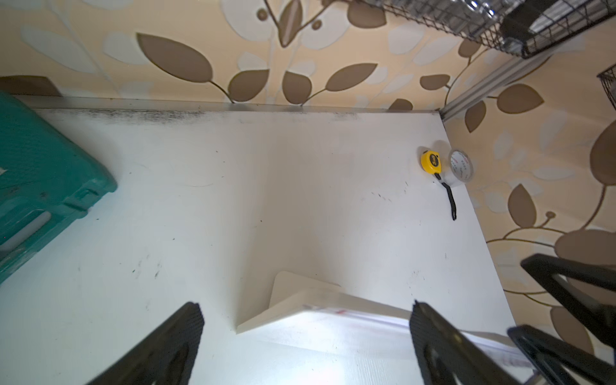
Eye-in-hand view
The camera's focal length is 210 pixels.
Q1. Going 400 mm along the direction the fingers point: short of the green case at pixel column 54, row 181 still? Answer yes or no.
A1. No.

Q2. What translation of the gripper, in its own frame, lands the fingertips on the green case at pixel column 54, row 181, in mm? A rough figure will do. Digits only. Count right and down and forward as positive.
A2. -328, 25, 192

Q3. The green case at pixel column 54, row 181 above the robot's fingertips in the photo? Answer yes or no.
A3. Yes.

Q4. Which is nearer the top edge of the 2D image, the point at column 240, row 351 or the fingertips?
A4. The fingertips.

